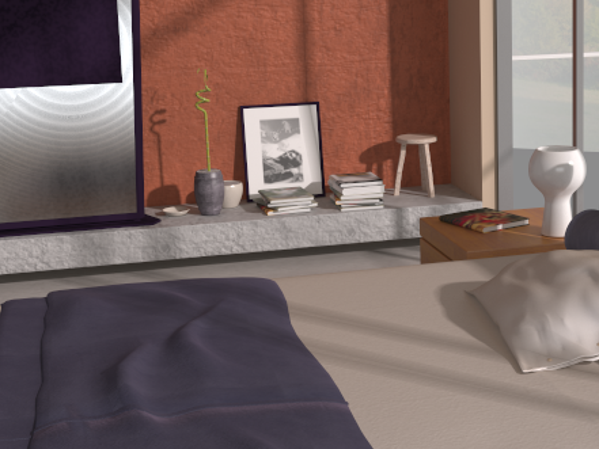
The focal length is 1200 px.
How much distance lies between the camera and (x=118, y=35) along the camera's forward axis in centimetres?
633

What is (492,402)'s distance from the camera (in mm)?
2955

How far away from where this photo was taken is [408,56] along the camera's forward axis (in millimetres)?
7077

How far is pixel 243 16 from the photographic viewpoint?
6.85 metres

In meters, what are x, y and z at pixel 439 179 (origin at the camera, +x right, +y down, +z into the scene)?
(0.85, -0.27, 7.27)

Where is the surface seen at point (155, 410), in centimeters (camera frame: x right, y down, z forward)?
(-34, 44, 293)

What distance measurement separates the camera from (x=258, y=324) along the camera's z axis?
11.8 ft

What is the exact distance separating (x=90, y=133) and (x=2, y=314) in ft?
8.56

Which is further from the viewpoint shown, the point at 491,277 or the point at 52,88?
the point at 52,88

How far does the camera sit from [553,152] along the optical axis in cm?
450

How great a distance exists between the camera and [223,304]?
378cm

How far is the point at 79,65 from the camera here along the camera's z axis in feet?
20.7

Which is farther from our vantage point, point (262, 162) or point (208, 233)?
point (262, 162)

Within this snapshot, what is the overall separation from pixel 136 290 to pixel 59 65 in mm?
2613

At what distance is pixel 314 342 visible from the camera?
11.4 ft

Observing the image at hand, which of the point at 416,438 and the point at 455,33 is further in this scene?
the point at 455,33

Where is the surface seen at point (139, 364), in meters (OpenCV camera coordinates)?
(-0.41, 0.36, 3.21)

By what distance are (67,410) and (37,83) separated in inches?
142

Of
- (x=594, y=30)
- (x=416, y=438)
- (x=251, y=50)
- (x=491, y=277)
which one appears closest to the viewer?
(x=416, y=438)

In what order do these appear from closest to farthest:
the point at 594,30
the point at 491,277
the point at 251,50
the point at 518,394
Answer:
the point at 518,394, the point at 491,277, the point at 251,50, the point at 594,30

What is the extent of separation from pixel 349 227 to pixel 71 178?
1.49 m

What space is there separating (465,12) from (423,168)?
3.14ft

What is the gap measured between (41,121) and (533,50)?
18658mm
